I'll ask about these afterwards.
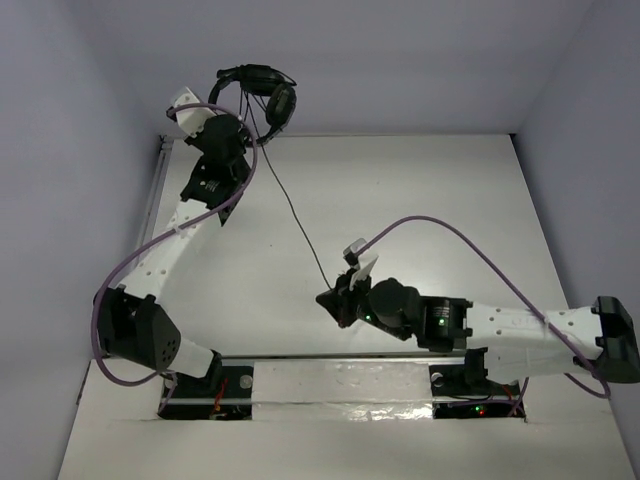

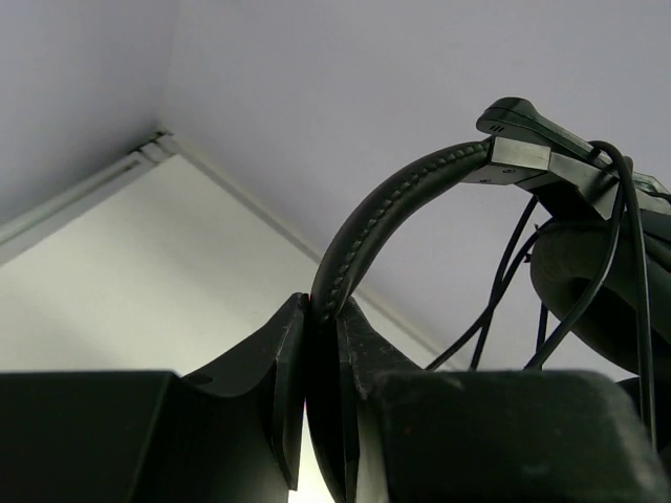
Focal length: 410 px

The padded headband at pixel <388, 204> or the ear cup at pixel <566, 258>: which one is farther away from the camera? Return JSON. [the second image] {"result": "ear cup"}
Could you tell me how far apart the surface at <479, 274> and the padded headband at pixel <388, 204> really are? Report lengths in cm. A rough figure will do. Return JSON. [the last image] {"result_cm": 42}
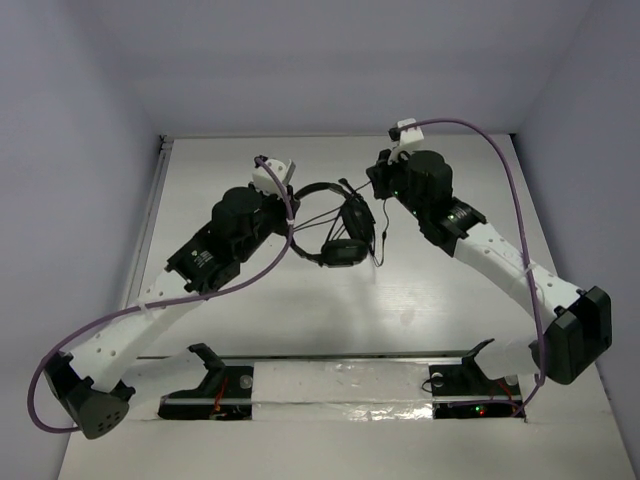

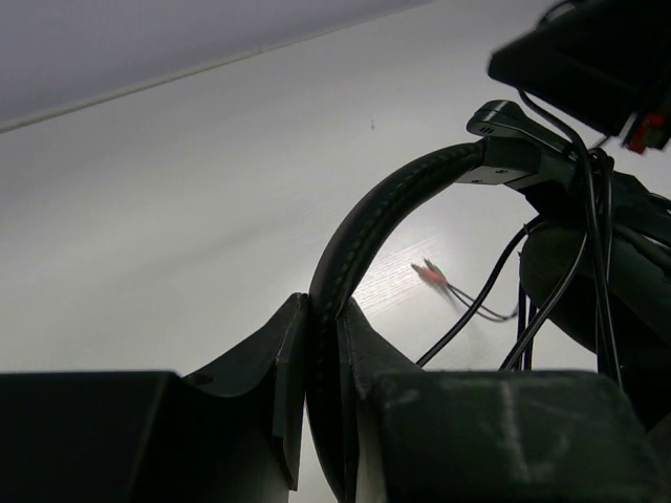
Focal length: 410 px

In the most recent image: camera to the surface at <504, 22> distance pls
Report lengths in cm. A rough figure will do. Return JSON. {"result_cm": 67}
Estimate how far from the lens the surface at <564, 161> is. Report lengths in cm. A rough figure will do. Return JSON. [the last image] {"result_cm": 15}
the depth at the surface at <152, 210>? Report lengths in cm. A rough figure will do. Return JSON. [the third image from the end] {"result_cm": 53}
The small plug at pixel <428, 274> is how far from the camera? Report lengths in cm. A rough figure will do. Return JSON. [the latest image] {"result_cm": 48}
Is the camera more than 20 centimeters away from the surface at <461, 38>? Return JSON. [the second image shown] {"result": true}
